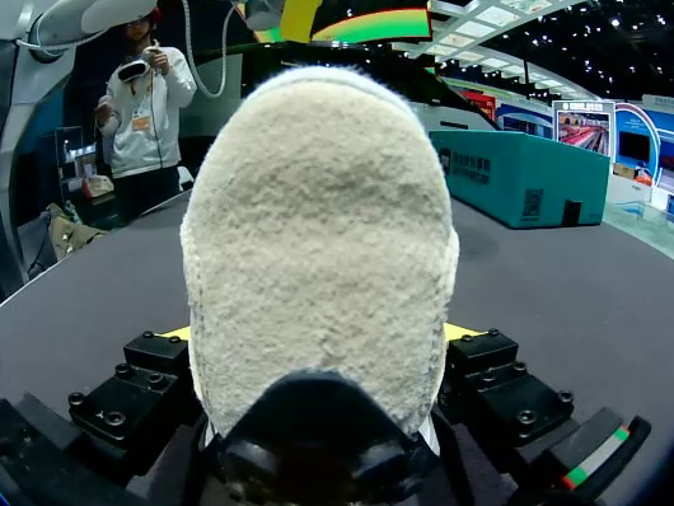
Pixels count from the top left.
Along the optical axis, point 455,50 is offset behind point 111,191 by 10.1 feet.
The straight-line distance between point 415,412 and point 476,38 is 25.3 feet.
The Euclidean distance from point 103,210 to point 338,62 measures 8.3 feet.
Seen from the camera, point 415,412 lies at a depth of 0.2 feet.
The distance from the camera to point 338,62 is 7.0 feet.
